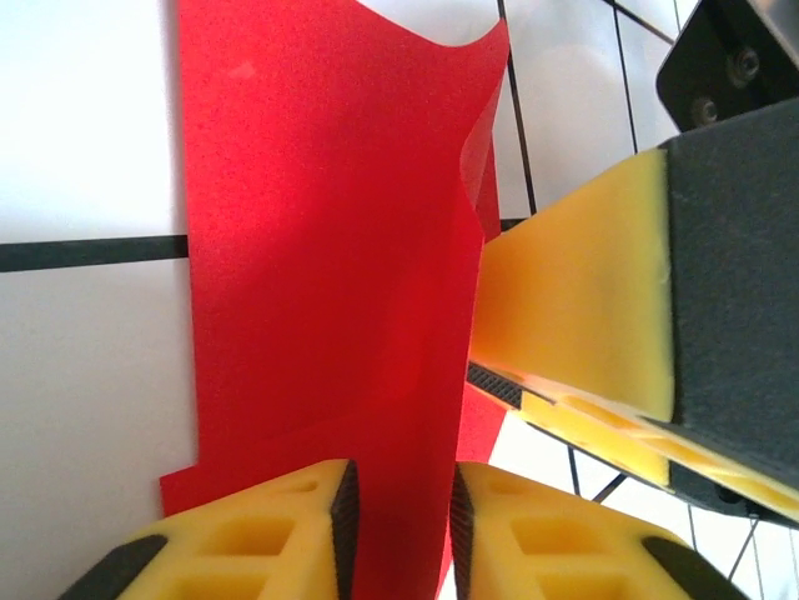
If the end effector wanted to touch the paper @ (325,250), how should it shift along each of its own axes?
1.7 centimetres left / 3.6 centimetres up / 2.9 centimetres forward
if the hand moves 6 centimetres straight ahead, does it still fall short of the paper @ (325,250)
No
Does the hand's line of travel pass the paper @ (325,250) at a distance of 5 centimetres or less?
Yes
